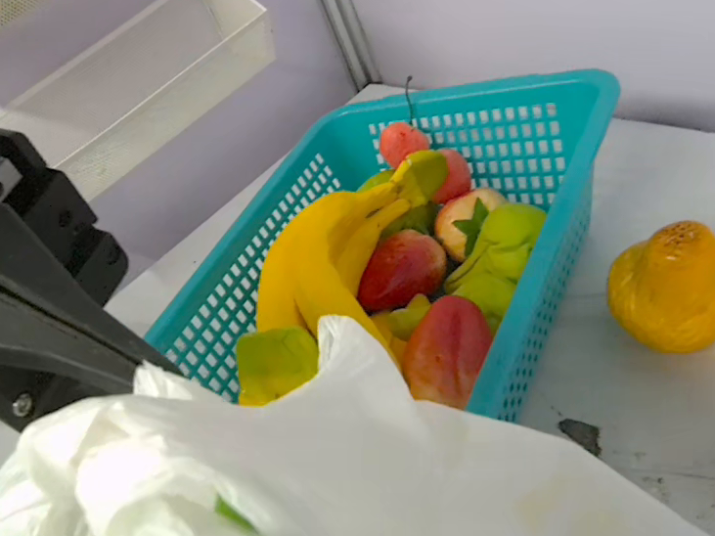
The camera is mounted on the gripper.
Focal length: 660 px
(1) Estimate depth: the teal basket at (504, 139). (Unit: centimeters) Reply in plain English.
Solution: The camera's distance to the teal basket at (504, 139) comes out to 53.3 cm.
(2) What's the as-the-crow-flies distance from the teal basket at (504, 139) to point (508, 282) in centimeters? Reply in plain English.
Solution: As the crow flies, the teal basket at (504, 139) to point (508, 282) is 14.3 cm.
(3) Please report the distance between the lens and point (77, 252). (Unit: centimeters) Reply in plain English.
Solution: Point (77, 252) sits 23.4 cm from the camera.
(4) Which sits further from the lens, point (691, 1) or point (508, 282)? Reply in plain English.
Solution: Checking point (508, 282) against point (691, 1), the farther from the camera turns out to be point (691, 1).
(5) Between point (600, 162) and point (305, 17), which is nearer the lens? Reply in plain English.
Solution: Of point (305, 17) and point (600, 162), the camera is closer to point (600, 162).
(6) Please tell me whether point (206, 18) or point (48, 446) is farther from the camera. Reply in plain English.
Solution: Ranking point (206, 18) and point (48, 446) by depth, the farther comes out as point (206, 18).
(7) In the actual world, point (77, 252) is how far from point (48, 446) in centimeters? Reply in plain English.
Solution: Measured in 3D, the distance from point (77, 252) to point (48, 446) is 12.6 cm.
